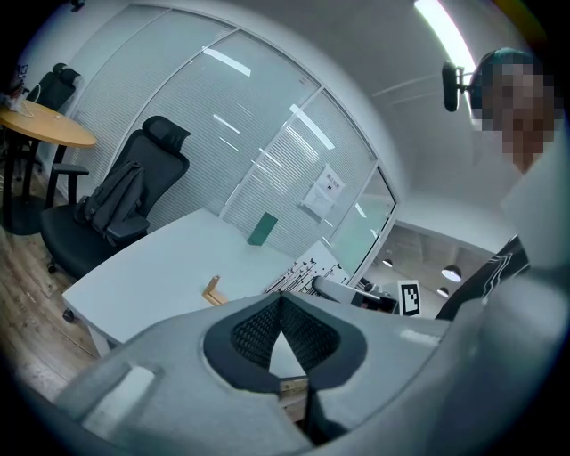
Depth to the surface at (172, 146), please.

62.1 cm.

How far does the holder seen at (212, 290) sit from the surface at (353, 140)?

178.3 cm.

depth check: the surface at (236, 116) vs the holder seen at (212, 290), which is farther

The surface at (236, 116).

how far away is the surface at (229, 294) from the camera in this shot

36.5 cm.

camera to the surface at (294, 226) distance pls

127.5 cm.

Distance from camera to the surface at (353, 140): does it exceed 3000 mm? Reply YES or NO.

NO.

